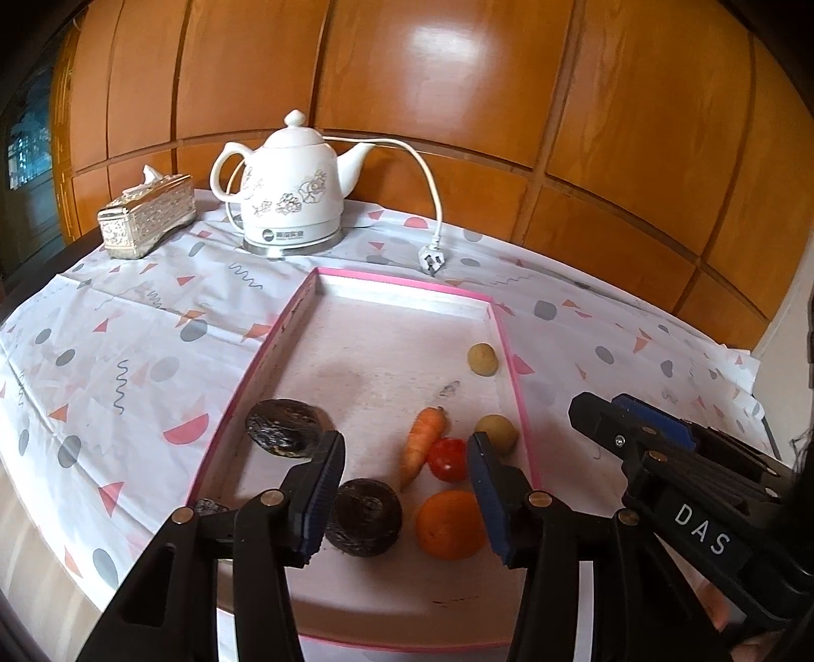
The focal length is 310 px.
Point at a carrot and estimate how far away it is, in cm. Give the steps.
Position in the image: (428, 428)
Edge pixels: (400, 484), (438, 407)
Apparent span = sqrt((438 - 400)**2 + (484 - 407)**2) = 86 px
Physical span ~ 5.5 cm
Depth = focal length * physical span / apparent span = 310 * 5.5 / 86 = 19.8 cm
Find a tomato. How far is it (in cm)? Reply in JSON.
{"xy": [447, 453], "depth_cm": 17.7}
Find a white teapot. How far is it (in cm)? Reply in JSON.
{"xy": [295, 182], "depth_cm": 32.4}
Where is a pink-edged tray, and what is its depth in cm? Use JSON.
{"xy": [369, 348], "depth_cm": 26.8}
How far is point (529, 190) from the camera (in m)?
0.428
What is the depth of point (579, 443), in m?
0.229
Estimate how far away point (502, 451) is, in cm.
19.4
